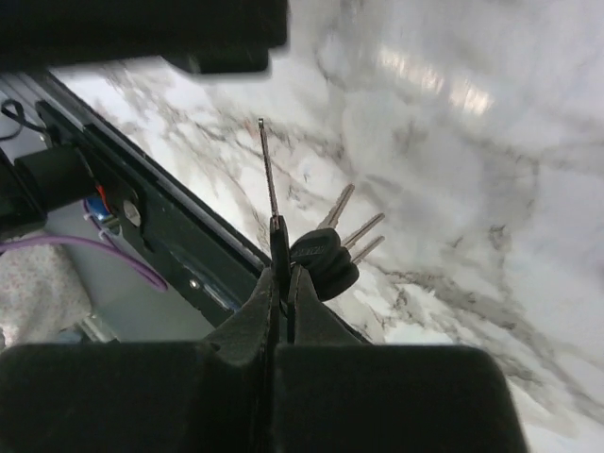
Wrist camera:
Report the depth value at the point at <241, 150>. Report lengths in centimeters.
25 centimeters
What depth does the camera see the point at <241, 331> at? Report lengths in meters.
0.09 meters
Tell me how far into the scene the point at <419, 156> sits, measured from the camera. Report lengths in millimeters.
173 millimeters
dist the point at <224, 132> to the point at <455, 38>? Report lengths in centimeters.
16 centimeters
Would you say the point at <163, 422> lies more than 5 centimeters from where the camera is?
No
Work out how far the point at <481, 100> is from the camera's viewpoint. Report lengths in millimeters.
145 millimeters
